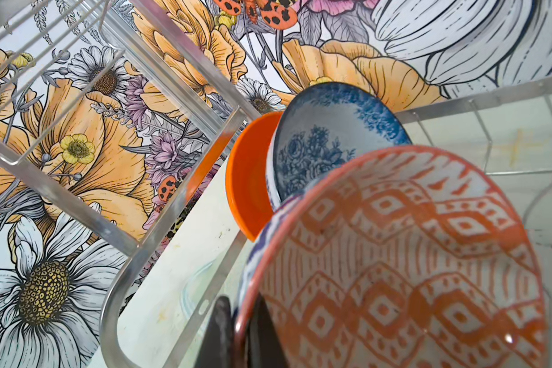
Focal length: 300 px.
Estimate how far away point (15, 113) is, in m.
0.56
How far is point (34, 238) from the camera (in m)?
0.56
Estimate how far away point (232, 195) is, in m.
0.22
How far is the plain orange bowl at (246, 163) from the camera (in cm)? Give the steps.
True size ≈ 8.3 cm
Edge pixels: (245, 234), (256, 119)
Size in pixels = sqrt((256 - 245)^2 + (234 - 119)^2) = 116 px
Distance = focal length * true size / size in pixels = 300 * 8.3 / 116 = 21.5 cm
